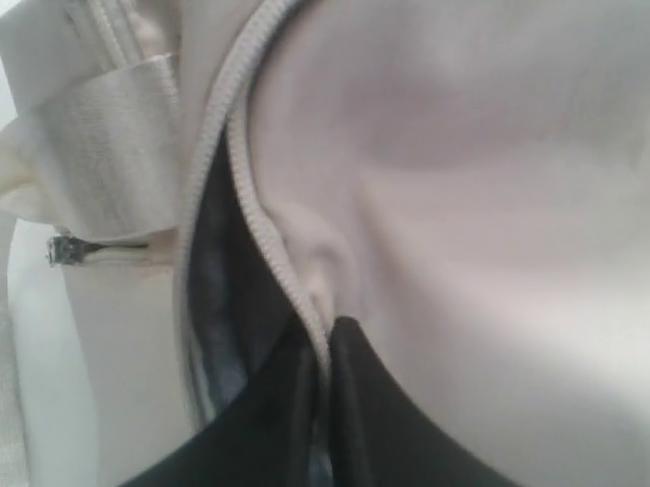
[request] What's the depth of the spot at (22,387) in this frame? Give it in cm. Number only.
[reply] 24.4
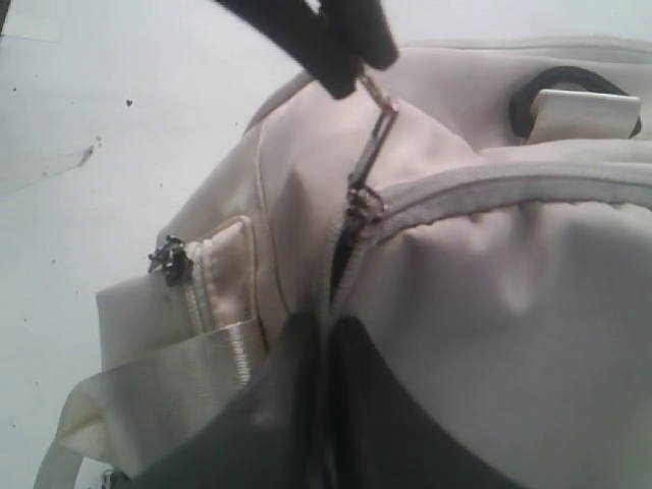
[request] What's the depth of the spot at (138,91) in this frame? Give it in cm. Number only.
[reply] 38.6
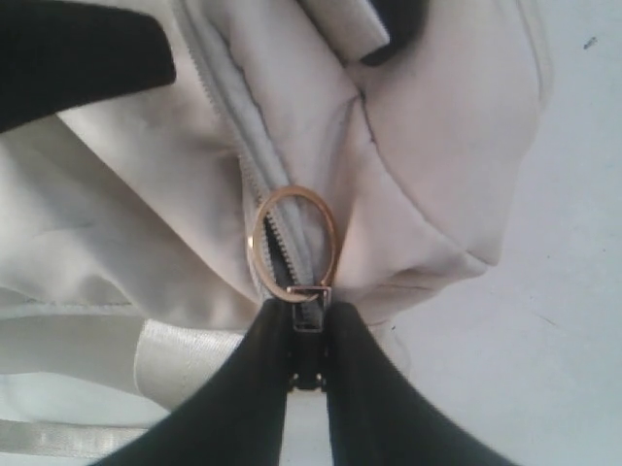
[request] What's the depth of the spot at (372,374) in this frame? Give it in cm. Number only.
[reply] 8.4
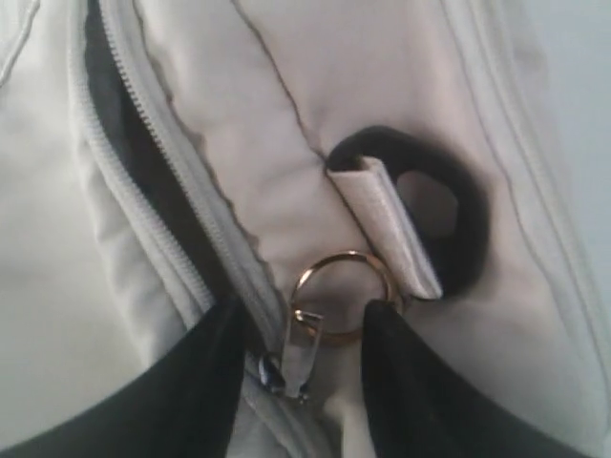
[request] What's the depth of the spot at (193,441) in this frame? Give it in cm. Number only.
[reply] 6.9
